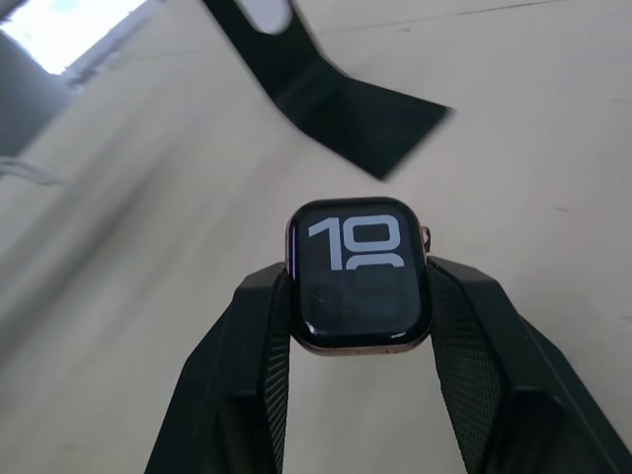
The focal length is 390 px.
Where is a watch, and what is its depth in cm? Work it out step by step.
Location: (354, 251)
Edges: (291, 277), (426, 273)
Apparent size = sqrt((426 - 291)**2 + (277 - 273)**2) = 135 px
Physical size ~ 3.2 cm
Distance from the camera = focal length * physical size / apparent size = 390 * 3.2 / 135 = 9.2 cm
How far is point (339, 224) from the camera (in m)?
0.10
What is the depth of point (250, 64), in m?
0.26
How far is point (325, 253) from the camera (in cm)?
9.5
